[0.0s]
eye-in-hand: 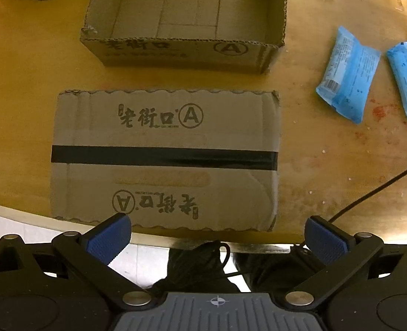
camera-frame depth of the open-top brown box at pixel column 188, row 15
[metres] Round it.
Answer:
~0.32 m
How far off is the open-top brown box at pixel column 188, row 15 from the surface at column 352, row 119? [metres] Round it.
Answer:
~0.25 m
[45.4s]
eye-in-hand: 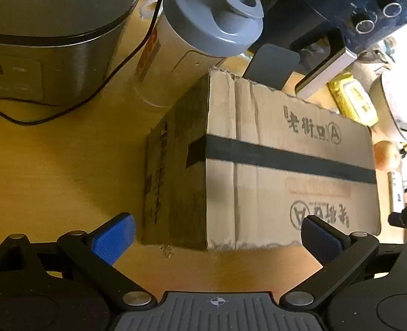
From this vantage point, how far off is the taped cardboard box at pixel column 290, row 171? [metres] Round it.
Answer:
~0.21 m
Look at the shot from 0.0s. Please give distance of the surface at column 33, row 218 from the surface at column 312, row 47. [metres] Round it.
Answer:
~0.45 m
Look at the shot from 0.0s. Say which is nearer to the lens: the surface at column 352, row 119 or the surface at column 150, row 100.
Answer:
The surface at column 150, row 100
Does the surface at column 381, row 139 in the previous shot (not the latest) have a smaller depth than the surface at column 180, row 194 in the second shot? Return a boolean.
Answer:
False
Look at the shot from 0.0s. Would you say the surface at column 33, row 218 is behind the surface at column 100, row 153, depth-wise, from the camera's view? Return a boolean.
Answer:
True
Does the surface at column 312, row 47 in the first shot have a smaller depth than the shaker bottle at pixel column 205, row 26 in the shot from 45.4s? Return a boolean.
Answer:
False
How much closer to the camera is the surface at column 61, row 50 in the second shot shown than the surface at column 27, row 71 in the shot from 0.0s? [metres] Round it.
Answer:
0.17 m
